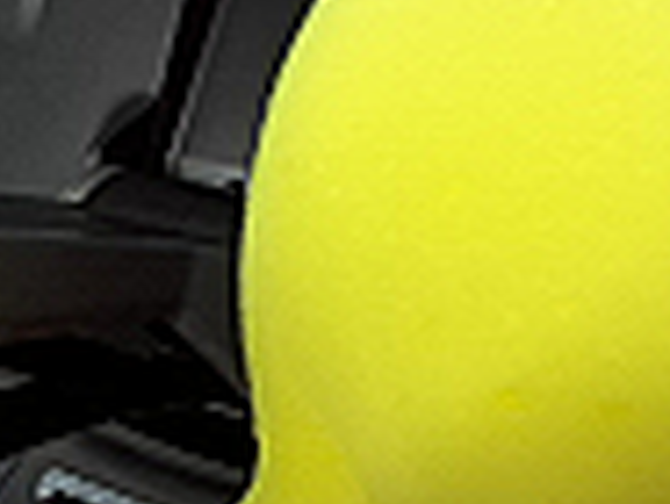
The distance between the camera and the spot at pixel (x=18, y=442) comes out to 7.7 inches.
The estimated depth of the spot at pixel (x=54, y=18) from the camera is 19.4 inches.
From the spot at pixel (x=82, y=3) to the spot at pixel (x=104, y=25) it is 1.1 inches.
The spot at pixel (x=104, y=25) sits 18.8 inches from the camera.
Between the spot at pixel (x=205, y=493) and the spot at pixel (x=82, y=3), the greater distance from the camera belongs to the spot at pixel (x=82, y=3).
Along the camera's viewing axis, the spot at pixel (x=68, y=486) is 17.1 inches out.
